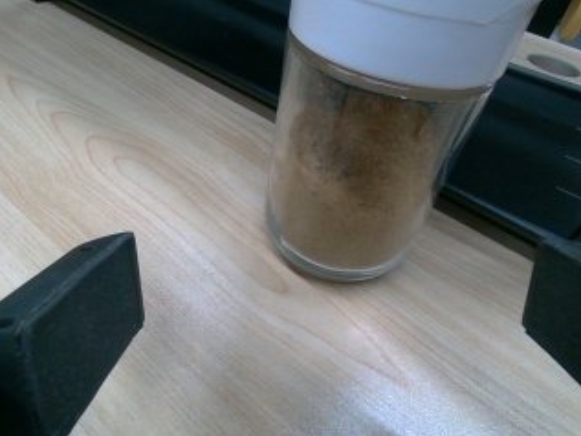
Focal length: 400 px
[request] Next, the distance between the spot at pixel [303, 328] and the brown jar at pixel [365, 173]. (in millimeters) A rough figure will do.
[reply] 47
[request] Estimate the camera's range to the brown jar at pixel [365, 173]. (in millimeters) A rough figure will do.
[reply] 93
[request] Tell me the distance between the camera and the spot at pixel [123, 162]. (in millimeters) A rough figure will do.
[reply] 151
